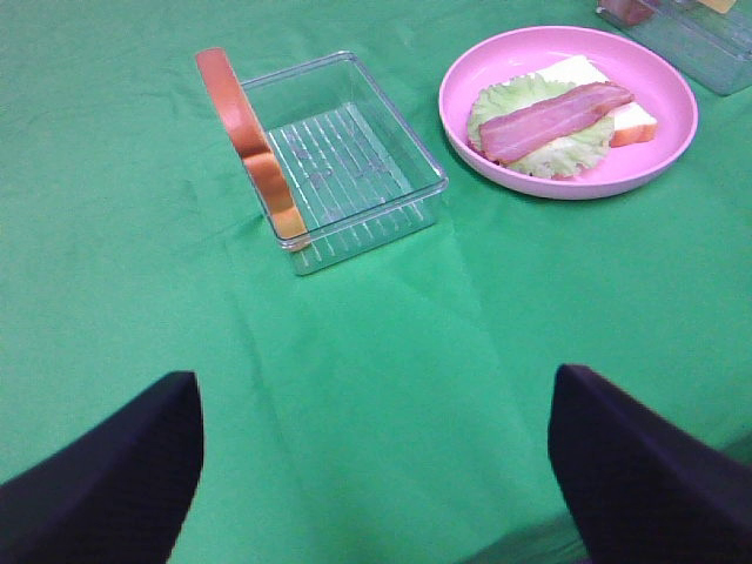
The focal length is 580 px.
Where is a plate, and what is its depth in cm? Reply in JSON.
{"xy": [508, 55], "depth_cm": 56.0}
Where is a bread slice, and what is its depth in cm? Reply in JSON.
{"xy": [636, 126], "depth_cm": 48.2}
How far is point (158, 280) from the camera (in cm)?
44.5
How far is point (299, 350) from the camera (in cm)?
39.9
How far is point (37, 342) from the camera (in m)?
0.419
